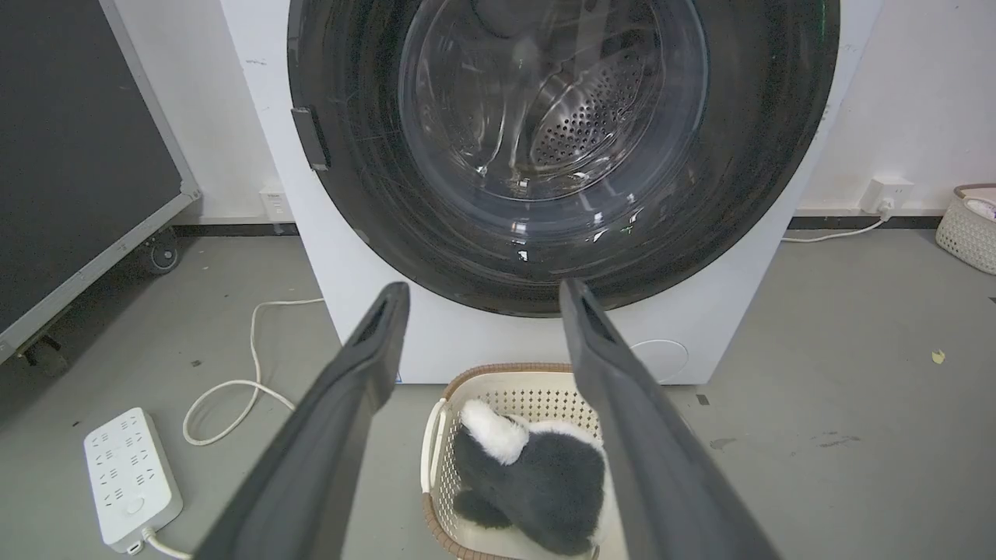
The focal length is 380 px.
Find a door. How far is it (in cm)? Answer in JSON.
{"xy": [349, 118], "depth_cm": 36.9}
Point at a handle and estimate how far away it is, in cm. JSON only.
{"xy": [312, 138], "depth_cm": 36.0}
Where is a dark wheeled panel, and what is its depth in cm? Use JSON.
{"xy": [78, 155], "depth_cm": 73.9}
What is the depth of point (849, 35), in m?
0.32
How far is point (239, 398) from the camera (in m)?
0.69
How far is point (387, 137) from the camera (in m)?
0.39
